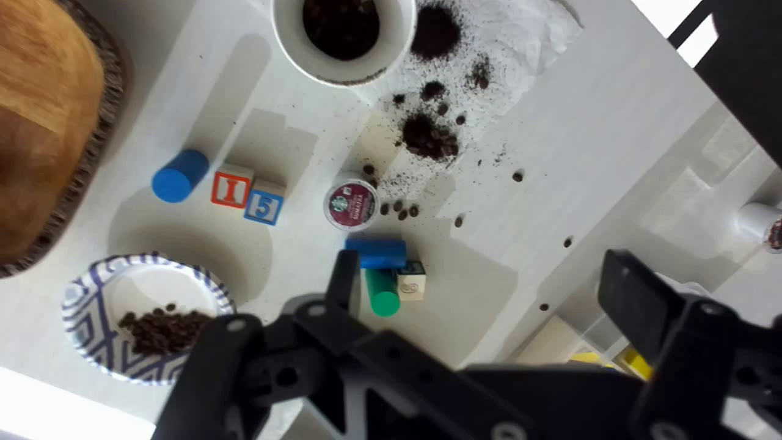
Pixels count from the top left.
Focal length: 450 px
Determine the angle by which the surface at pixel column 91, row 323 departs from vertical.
28°
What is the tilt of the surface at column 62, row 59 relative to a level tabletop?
9°
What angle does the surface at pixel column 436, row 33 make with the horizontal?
0°
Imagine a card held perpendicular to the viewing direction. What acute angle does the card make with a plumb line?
66°
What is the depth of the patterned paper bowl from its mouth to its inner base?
3.8cm
